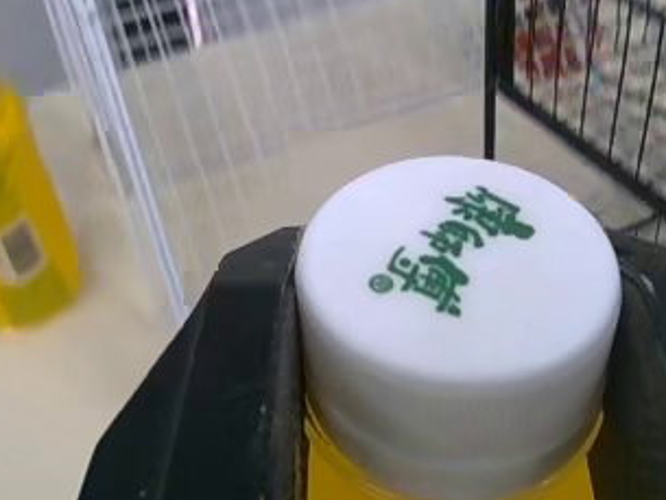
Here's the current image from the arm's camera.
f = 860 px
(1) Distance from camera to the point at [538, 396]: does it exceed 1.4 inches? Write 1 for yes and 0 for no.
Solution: 1
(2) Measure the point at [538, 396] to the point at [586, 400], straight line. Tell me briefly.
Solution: About 0.3 inches.
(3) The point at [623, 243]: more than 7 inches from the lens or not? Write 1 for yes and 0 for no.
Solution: 0
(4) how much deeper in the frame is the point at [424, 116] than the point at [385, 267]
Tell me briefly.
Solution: About 18.3 inches.
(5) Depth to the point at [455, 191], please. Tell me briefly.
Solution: 3.5 inches, roughly.
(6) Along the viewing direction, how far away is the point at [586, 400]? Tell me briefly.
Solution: Roughly 3.1 inches.
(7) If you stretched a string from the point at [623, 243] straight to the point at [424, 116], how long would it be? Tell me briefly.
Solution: Somewhere around 18.5 inches.
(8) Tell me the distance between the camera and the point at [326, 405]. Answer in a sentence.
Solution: The point at [326, 405] sits about 3.2 inches away.
